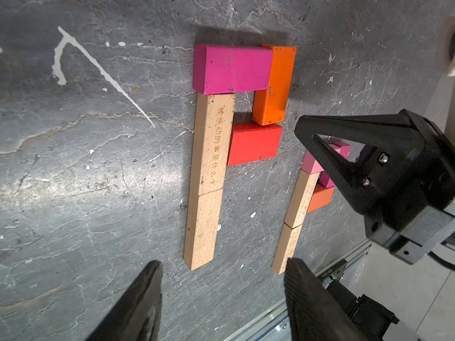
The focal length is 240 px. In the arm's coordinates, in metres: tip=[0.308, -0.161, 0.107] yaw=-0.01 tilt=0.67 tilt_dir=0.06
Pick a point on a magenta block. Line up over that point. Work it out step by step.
Magenta block: pixel (231, 69)
Going straight down, the gripper lands at: (137, 172)
Error right in the picture: about 0.066 m
Error up in the picture: about 0.059 m
Picture right, in the arm's axes = (cos(yaw), sin(yaw)) = (cos(-0.01), sin(-0.01)) = (1.000, -0.010)
Picture up, in the arm's axes = (-sin(yaw), cos(yaw)) = (0.010, 1.000)
Move = error right * picture right + error up * picture up = 0.066 * (1.000, -0.010) + 0.059 * (0.010, 1.000) = (0.067, 0.058) m
Goal = tip + move = (0.308, -0.161) + (0.067, 0.058) = (0.375, -0.103) m
Distance to move = sqrt(0.067^2 + 0.058^2) = 0.089 m
Lined up before the move (within 0.02 m)? 0.089 >= 0.02, so no
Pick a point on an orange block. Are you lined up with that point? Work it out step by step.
Orange block: pixel (272, 98)
Going straight down, the gripper lands at: (137, 172)
Error right in the picture: about 0.112 m
Error up in the picture: about 0.033 m
Picture right, in the arm's axes = (cos(yaw), sin(yaw)) = (cos(-0.01), sin(-0.01)) = (1.000, -0.010)
Picture up, in the arm's axes = (-sin(yaw), cos(yaw)) = (0.010, 1.000)
Move = error right * picture right + error up * picture up = 0.112 * (1.000, -0.010) + 0.033 * (0.010, 1.000) = (0.112, 0.032) m
Goal = tip + move = (0.308, -0.161) + (0.112, 0.032) = (0.420, -0.129) m
Distance to move = sqrt(0.112^2 + 0.032^2) = 0.116 m
Lined up (within 0.02 m)? 0.116 >= 0.02, so no
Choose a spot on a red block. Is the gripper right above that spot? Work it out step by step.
Red block: pixel (255, 139)
Going straight down, the gripper lands at: (137, 172)
Error right in the picture: about 0.095 m
Error up in the picture: about 0.002 m
Picture right, in the arm's axes = (cos(yaw), sin(yaw)) = (cos(-0.01), sin(-0.01)) = (1.000, -0.010)
Picture up, in the arm's axes = (-sin(yaw), cos(yaw)) = (0.010, 1.000)
Move = error right * picture right + error up * picture up = 0.095 * (1.000, -0.010) + 0.002 * (0.010, 1.000) = (0.095, 0.001) m
Goal = tip + move = (0.308, -0.161) + (0.095, 0.001) = (0.403, -0.160) m
Distance to move = sqrt(0.095^2 + 0.001^2) = 0.095 m
Lined up (within 0.02 m)? 0.095 >= 0.02, so no
